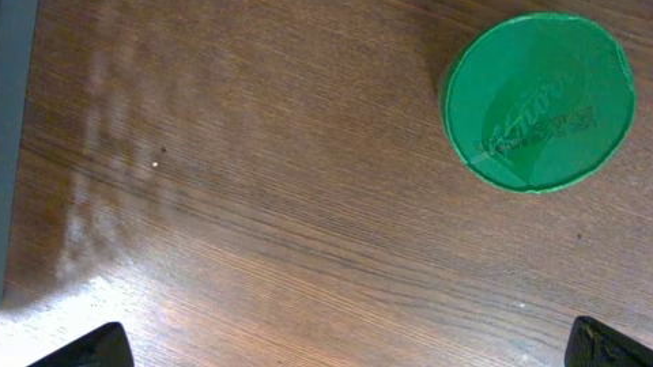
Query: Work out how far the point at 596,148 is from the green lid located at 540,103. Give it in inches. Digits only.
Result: 1.0
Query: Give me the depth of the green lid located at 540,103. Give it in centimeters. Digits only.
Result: 15.4
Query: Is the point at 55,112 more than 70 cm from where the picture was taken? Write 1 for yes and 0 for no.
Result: 0
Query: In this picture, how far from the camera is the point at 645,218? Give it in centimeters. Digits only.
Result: 23.3
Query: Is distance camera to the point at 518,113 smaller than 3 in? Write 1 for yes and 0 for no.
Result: 0
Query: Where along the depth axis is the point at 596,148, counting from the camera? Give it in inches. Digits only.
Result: 6.0
